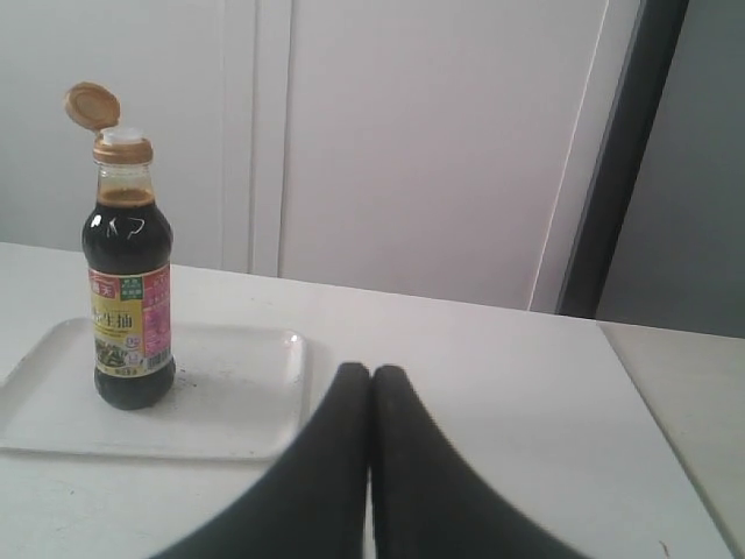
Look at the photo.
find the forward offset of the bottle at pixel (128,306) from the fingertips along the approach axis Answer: Roughly 31.5 centimeters ahead of the tips.
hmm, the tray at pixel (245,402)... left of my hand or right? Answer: Hmm, left.
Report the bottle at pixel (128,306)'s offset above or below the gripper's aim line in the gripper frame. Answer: The gripper should go 12.6 centimeters down.
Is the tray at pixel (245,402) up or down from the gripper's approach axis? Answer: Move down.
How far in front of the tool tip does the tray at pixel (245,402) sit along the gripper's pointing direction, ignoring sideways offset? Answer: Roughly 34.4 centimeters.
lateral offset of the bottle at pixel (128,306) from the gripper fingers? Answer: Probably 18.8 centimeters to the left.
